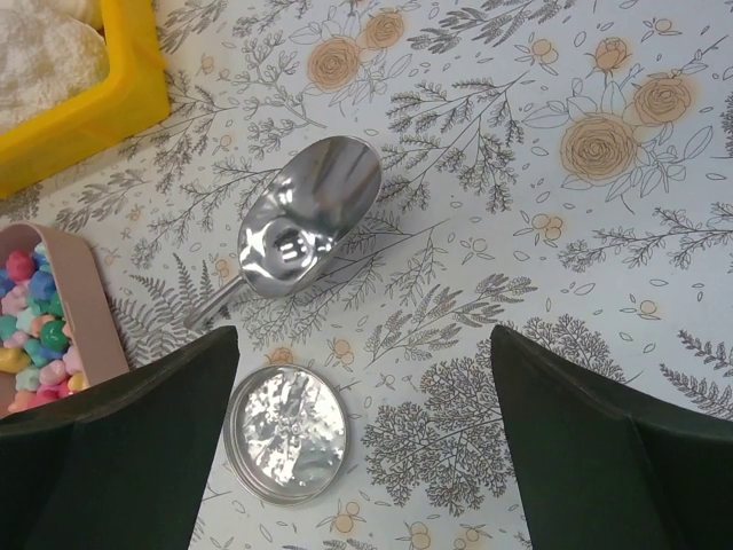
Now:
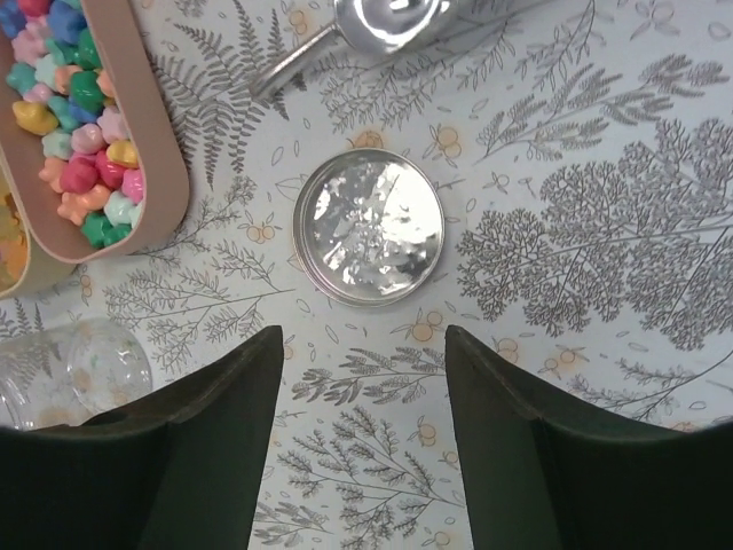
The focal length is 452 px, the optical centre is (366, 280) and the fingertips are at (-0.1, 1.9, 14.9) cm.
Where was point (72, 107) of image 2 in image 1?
[42, 348]
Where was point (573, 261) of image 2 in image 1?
[458, 444]
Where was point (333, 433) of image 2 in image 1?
out of view
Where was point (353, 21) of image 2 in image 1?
[254, 273]
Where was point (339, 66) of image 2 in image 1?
[254, 299]
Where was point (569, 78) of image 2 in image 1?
[425, 295]
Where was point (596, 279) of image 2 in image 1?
[480, 457]
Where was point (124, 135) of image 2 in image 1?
[84, 367]
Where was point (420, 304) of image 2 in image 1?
[339, 495]
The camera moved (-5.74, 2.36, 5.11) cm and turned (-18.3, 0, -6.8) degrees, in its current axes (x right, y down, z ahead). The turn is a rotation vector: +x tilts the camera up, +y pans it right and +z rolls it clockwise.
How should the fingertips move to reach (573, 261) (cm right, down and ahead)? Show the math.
Same point in image 1: (458, 444)
Lens distortion: small
Corrected for the turn = (458, 444) rotated by (18.3, 0, 6.8) degrees = (442, 302)
Disparity in x = 442 − 573 = -131 px
Pixels from centre = 442 − 366 = 76 px
Depth = (focal length × move right − pixels from centre × move ahead) ÷ disparity = (452 × (-5.74) − 76 × 5.11) ÷ (-131) = (-2594.48 − 388.36) ÷ (-131) = -2982.84 ÷ (-131) = 22.8 cm
Right of the camera = (x − centre x) × depth ÷ focal length = (573 − 366) × 22.8 ÷ 452 = 10.4 cm
Down from the camera = (y − centre y) × depth ÷ focal length = (261 − 280) × 22.8 ÷ 452 = -1.0 cm
From the fingertips = (right, down, depth) − fingertips = (10.4, -1.0, 22.8) − (-0.1, 1.9, 14.9) = (10.5, -2.9, 7.9) cm
Between the fingers? no
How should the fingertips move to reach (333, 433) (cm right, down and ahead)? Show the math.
Same point in image 1: out of view, so can't triangulate
Depth ≈ 28.4 cm
Right of the camera = (x − centre x) × depth ÷ focal length = (333 − 366) × 28.4 ÷ 452 = -2.1 cm
Down from the camera = (y − centre y) × depth ÷ focal length = (433 − 280) × 28.4 ÷ 452 = 9.6 cm
From the fingertips = (right, down, depth) − fingertips = (-2.1, 9.6, 28.4) − (-0.1, 1.9, 14.9) = (-2.0, 7.7, 13.5) cm
Between the fingers? no
